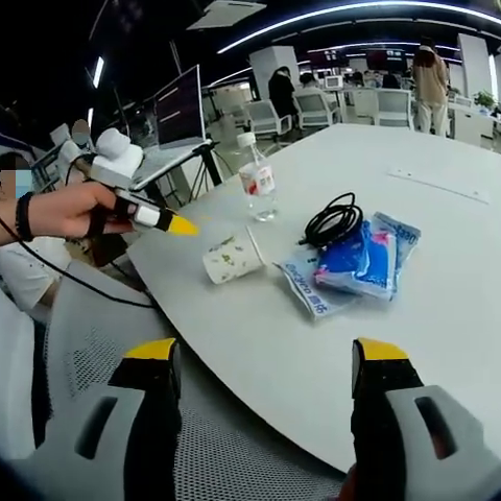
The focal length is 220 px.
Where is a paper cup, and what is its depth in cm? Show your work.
Pixel: (234, 258)
Edge pixels: (206, 271), (257, 245)
Size in the image = sqrt((257 - 206)^2 + (271 - 245)^2) = 57 px
True size ≈ 8.2 cm
Distance from the camera = focal length * true size / size in the image = 220 * 8.2 / 57 = 31.6 cm
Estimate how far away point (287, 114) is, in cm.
283.8
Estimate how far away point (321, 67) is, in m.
2.66
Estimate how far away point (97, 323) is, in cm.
18.8
